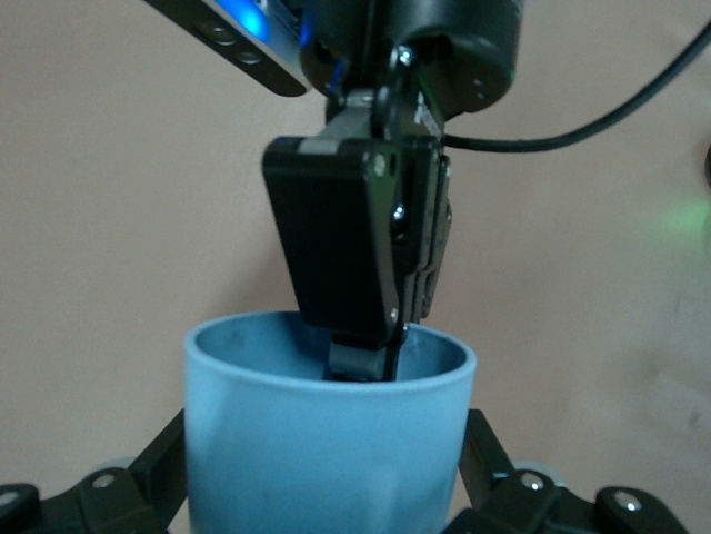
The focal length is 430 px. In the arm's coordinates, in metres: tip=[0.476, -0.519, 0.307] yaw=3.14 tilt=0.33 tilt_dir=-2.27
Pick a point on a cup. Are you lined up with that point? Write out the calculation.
Cup: at (294, 451)
Where the gripper would land: (331, 434)
Error right in the image ≈ -0.018 m
Error up in the image ≈ 0.010 m, ignoring height (the point only appears below the landing spot because of the viewpoint)
Image right, in the arm's axes = (cos(yaw), sin(yaw)) = (cos(3.14), sin(3.14)) = (-1.000, 0.002)
Image up, in the arm's axes = (-sin(yaw), cos(yaw)) = (-0.002, -1.000)
Move = error right × image right + error up × image up = -0.018 × (-1.000, 0.002) + 0.010 × (-0.002, -1.000) = (0.018, -0.010) m
Target = tip + move = (0.476, -0.519) + (0.018, -0.010) = (0.494, -0.529) m
Distance to move = √(0.018² + (-0.010)²) = 0.021 m
Lined up (within 0.02 m)? 0.021 ≥ 0.02, so no
